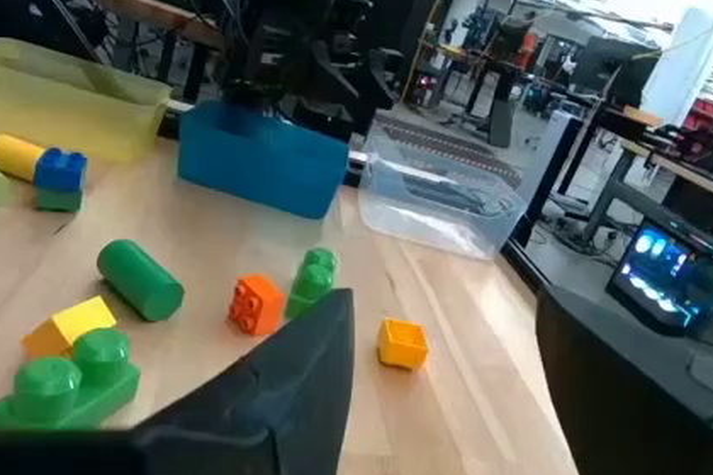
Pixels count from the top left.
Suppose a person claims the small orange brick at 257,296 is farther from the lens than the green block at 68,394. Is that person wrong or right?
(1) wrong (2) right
2
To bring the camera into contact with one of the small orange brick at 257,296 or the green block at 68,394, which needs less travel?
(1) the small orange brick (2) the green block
2
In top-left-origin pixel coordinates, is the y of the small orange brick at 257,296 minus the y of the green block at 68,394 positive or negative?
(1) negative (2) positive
1
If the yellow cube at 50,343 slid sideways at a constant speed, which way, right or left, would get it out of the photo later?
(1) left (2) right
2
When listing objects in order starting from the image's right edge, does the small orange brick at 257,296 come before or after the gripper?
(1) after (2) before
1
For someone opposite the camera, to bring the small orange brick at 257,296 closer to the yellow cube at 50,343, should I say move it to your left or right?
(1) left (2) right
2
